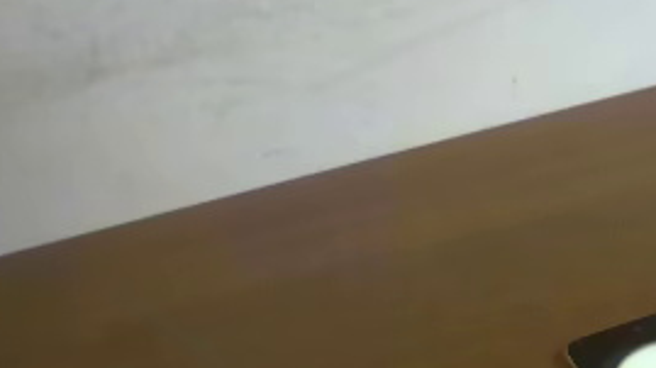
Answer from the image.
Could you tell me how far apart point (179,174) and point (206,103) really are?
A. 0.063 m
B. 0.089 m
C. 0.045 m
Answer:
A. 0.063 m
How far from the camera would you say point (179,174) is?
A. 1.341 m
B. 5.887 m
C. 2.810 m
D. 0.640 m
Answer:
D. 0.640 m
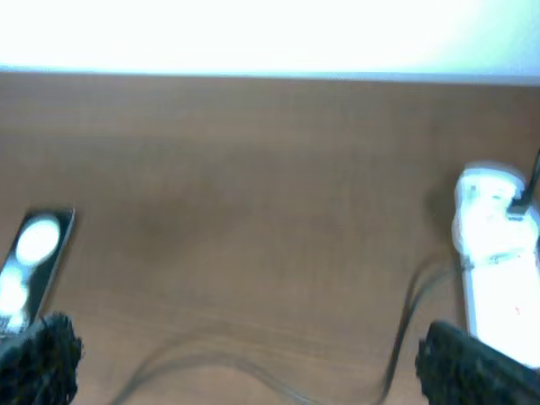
Could you tell me how far apart point (61,311) and point (138,221) really are?
A. 0.094 m
B. 0.135 m
C. 0.193 m
D. 0.066 m
Answer:
B. 0.135 m
How far from the camera would you say point (25,333) is?
A. 0.075 m
B. 0.040 m
C. 0.022 m
Answer:
A. 0.075 m
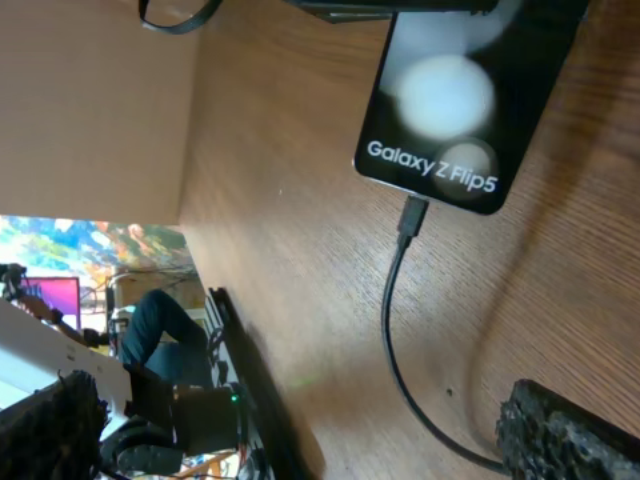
Could you tell me how far apart point (160,366) and point (314,298) really are?
A. 1.329 m
B. 2.602 m
Answer:
A. 1.329 m
How far from the camera would you say point (314,298) is?
A. 0.374 m
B. 0.576 m
C. 0.243 m
D. 0.158 m
Answer:
A. 0.374 m
